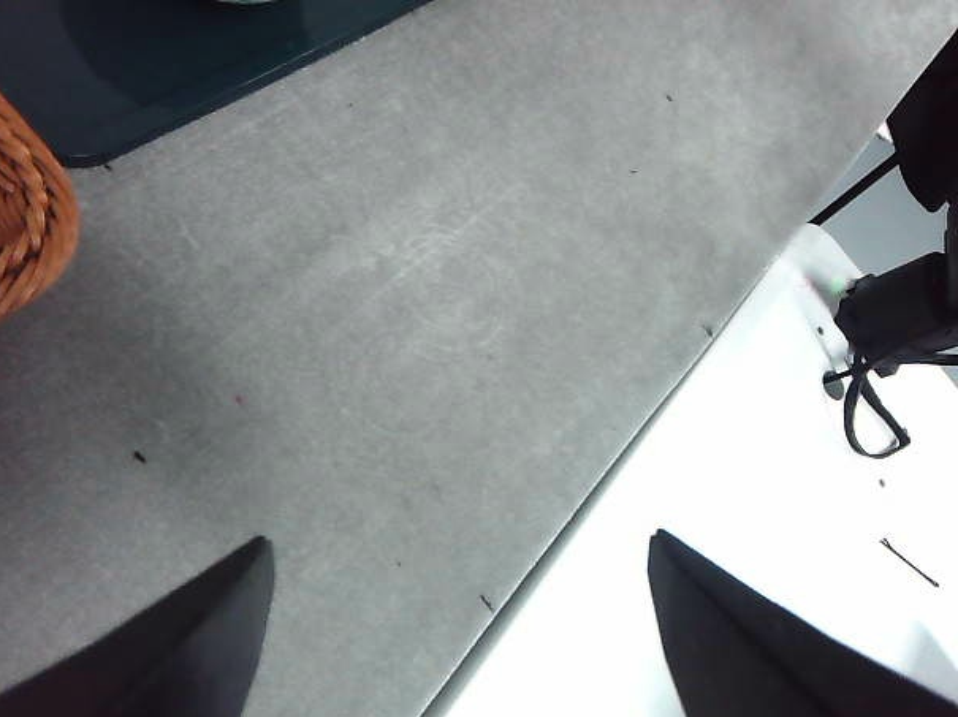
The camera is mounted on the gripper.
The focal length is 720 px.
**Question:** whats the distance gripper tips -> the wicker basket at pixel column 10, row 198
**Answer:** Looks like 7.9 inches.

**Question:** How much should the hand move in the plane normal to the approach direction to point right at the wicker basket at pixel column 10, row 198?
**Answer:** The gripper should go 5.7 inches left and 1.8 inches up.

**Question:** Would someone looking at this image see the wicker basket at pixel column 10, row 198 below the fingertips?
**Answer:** No.

